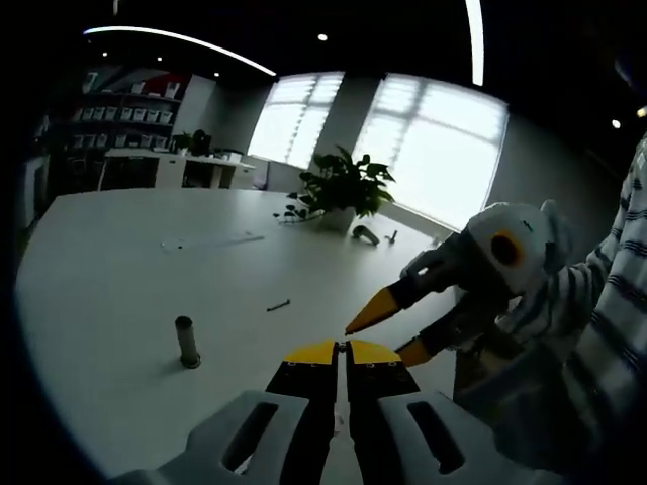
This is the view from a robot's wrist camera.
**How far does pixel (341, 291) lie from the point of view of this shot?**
466 millimeters.

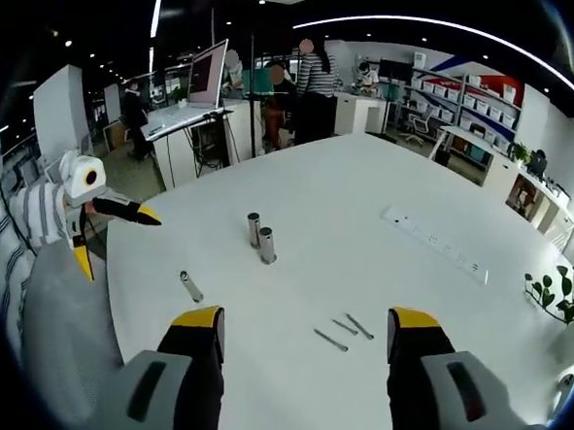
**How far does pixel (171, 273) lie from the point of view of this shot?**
310 millimeters.

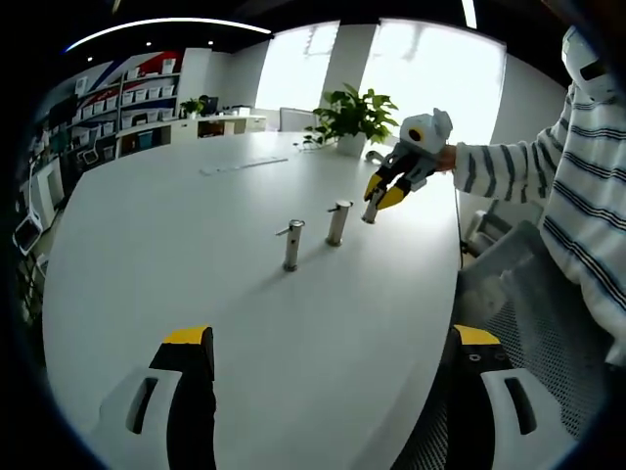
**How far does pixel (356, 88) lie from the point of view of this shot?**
2239 millimeters.

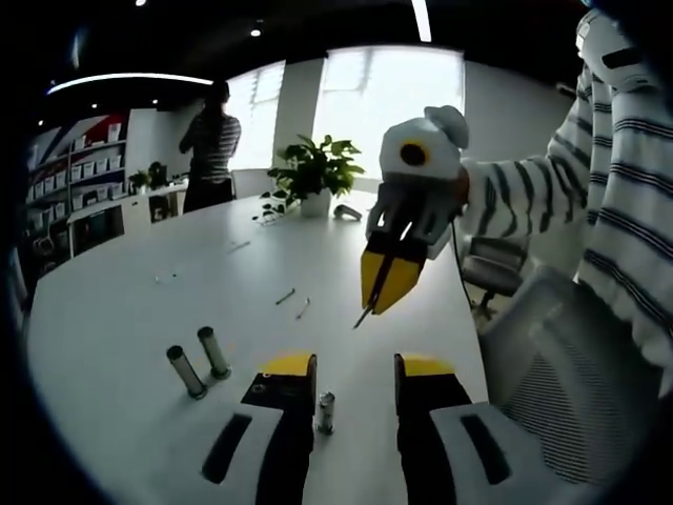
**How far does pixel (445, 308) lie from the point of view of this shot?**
382 millimeters.

